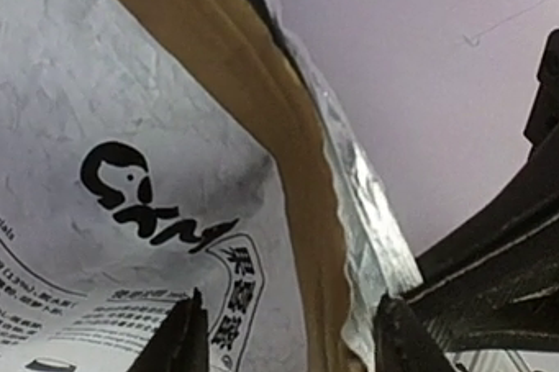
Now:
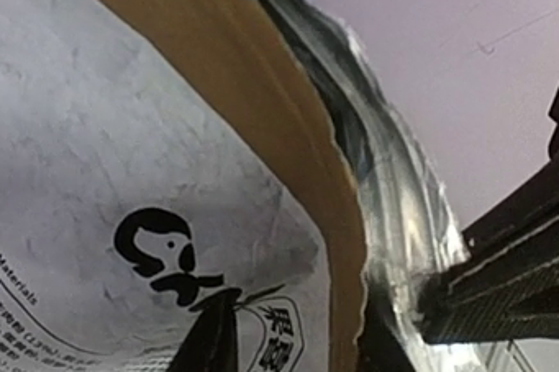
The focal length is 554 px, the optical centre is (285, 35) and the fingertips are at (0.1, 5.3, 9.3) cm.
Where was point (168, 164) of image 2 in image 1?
[125, 100]
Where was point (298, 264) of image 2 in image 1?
[247, 196]
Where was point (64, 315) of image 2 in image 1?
[38, 249]
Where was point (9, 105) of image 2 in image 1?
out of view
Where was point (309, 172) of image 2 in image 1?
[256, 98]
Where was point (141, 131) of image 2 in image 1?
[102, 70]
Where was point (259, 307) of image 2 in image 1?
[221, 249]
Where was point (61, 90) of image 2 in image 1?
[34, 37]
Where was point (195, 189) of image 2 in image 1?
[150, 123]
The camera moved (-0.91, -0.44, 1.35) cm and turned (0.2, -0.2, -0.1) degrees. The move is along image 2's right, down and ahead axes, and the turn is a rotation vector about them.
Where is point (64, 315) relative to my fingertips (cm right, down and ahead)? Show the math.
Match in image 1: (38, 249)
Lens distortion: too large to triangulate
Estimated depth ~ 9.9 cm
Right of the camera ~ -4.6 cm
Down from the camera ~ 5.8 cm
Offset = (right, down, depth) - fingertips = (-4.6, 5.8, 9.9) - (0.1, 5.3, 9.3) = (-4.7, 0.5, 0.6) cm
Between the fingers? maybe
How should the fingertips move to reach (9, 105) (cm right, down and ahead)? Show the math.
Match in image 1: out of view, so can't triangulate
Estimated depth ~ 8.9 cm
Right of the camera ~ -4.9 cm
Down from the camera ~ 1.2 cm
Offset = (right, down, depth) - fingertips = (-4.9, 1.2, 8.9) - (0.1, 5.3, 9.3) = (-5.0, -4.1, -0.4) cm
Between the fingers? no
